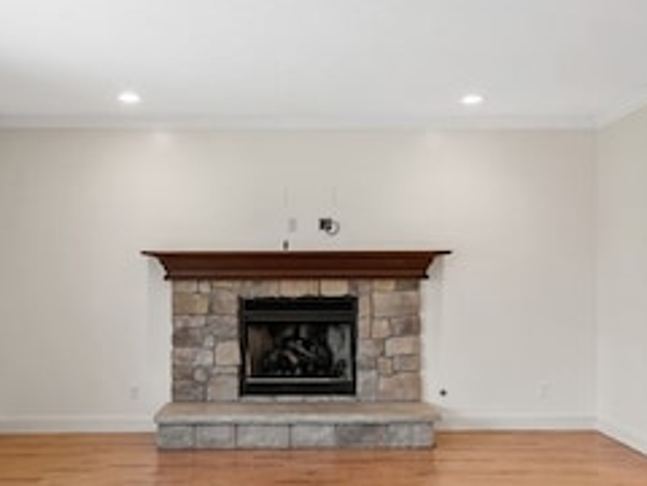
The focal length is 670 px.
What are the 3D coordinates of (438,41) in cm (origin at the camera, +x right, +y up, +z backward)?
(60, 106, -370)

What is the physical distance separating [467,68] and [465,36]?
0.58m

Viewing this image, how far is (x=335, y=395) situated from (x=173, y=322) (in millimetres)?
1454

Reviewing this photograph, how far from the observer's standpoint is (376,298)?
546 centimetres

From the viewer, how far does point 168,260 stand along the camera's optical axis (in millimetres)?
5241

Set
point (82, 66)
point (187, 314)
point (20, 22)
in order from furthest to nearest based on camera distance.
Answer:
point (187, 314), point (82, 66), point (20, 22)

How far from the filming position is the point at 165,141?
5418 mm

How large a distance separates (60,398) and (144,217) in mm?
1616

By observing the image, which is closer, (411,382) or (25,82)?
(25,82)

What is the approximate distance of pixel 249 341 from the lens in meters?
5.46

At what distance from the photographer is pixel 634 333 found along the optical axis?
16.0 feet

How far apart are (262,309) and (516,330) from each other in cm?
207

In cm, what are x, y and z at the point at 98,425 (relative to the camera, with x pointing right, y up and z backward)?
(-184, -149, -524)

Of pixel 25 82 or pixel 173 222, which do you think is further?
pixel 173 222

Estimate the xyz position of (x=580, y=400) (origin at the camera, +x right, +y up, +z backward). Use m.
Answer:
(2.07, -1.30, -5.43)

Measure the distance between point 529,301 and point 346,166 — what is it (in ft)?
6.08

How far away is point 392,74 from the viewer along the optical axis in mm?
4263

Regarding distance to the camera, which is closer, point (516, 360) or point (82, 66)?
point (82, 66)

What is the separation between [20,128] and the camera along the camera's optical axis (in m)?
5.33

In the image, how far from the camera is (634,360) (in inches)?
192

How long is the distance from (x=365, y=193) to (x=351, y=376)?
59.5 inches

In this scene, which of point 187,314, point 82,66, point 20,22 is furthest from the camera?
point 187,314

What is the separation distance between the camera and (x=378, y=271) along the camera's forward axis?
5.38 m
